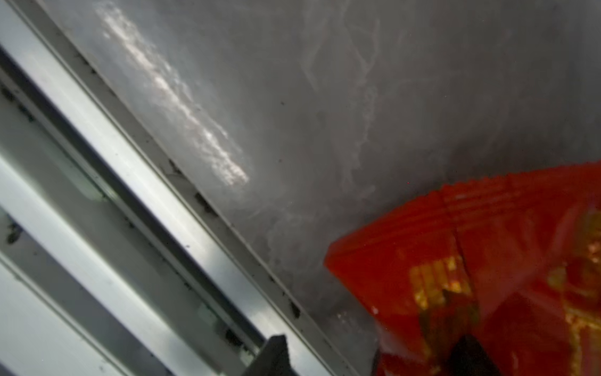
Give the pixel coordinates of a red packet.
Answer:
(523, 282)

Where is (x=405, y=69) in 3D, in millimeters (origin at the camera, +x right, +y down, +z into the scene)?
(27, -29, 87)

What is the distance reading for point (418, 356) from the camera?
8.6 centimetres

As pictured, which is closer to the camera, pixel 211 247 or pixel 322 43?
pixel 322 43

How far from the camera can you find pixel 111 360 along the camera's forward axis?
118 millimetres

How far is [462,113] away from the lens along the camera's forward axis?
8.9 cm

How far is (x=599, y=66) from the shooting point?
0.083 m

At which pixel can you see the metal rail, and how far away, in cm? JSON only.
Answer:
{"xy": [92, 171], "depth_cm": 11.8}

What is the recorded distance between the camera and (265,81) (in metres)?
0.090

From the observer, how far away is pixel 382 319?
0.274ft

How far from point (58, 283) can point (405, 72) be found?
10.6cm

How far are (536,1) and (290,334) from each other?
0.402 ft

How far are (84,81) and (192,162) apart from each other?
42 mm

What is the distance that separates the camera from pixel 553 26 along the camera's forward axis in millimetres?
81

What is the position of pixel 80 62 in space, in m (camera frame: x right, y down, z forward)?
(-0.061, -0.034, 0.113)

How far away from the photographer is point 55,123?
0.377 ft

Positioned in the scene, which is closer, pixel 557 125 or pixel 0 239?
pixel 557 125
